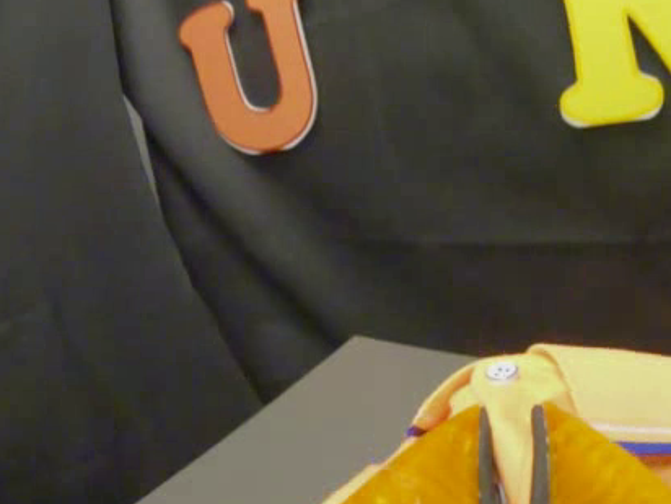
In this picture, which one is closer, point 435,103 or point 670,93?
point 670,93

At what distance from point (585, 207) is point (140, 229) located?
82.6 cm

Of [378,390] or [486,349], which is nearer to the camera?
[378,390]

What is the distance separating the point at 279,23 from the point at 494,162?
404 millimetres

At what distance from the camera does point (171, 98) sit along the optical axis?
3.026ft

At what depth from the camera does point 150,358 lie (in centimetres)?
103.1

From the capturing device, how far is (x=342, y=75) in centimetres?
68.5

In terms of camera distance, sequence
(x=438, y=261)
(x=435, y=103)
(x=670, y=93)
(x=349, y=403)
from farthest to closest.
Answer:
(x=438, y=261)
(x=435, y=103)
(x=670, y=93)
(x=349, y=403)

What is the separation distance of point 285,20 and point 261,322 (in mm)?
658

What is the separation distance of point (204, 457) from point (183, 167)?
2.434ft

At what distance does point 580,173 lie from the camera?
1.802 ft

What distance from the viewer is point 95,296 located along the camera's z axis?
949 mm

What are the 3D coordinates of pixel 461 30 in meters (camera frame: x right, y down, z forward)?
(0.132, -0.294, 0.546)

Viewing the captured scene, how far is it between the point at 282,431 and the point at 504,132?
448mm

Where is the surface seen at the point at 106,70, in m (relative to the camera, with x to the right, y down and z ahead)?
(-0.491, -0.375, 0.915)

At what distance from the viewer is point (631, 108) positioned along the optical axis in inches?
18.37

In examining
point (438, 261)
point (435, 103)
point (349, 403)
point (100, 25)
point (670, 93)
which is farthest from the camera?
point (100, 25)

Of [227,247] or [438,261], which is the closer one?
[438,261]

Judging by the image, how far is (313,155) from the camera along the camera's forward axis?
790mm

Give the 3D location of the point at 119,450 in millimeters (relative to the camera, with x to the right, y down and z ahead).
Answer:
(-503, 476, 967)

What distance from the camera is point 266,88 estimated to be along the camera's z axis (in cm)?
79.4

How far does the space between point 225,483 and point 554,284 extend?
0.520 meters

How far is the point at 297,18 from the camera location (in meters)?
0.692
